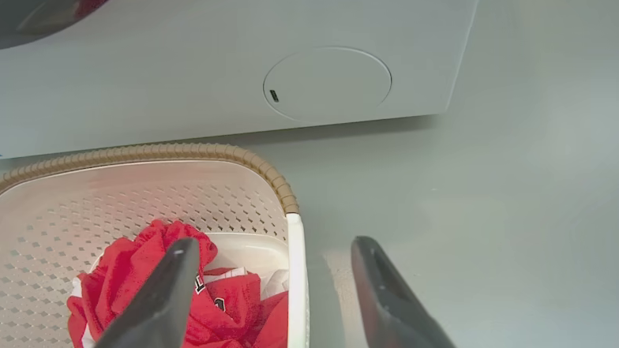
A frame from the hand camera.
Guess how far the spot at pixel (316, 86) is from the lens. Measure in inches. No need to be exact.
15

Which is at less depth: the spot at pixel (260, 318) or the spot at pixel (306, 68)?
spot at pixel (260, 318)

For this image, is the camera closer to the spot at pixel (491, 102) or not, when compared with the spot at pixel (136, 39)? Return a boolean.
False

